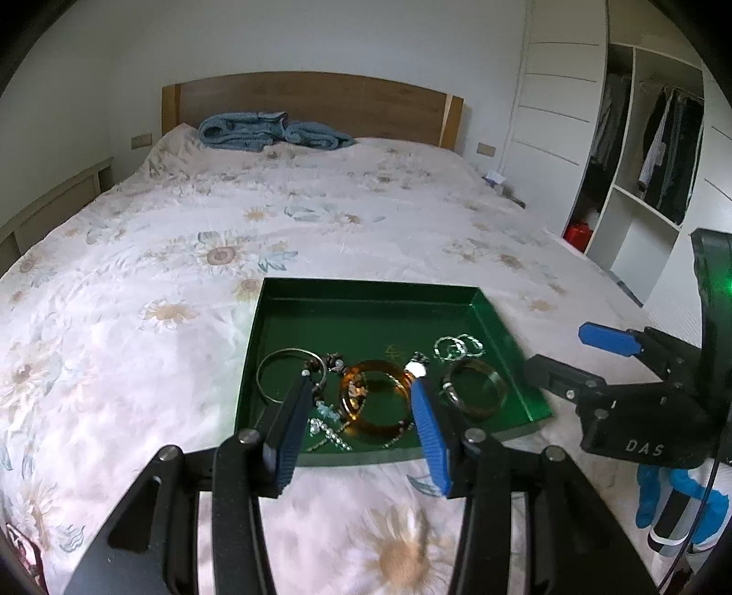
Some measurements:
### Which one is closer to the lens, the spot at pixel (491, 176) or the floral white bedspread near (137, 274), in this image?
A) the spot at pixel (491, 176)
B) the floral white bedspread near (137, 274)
B)

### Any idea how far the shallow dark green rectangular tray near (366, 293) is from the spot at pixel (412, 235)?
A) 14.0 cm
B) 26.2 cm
B)

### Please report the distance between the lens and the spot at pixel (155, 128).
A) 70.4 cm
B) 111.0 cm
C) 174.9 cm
B)

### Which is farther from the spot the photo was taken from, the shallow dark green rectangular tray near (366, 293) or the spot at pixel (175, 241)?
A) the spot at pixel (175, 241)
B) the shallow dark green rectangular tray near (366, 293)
A)

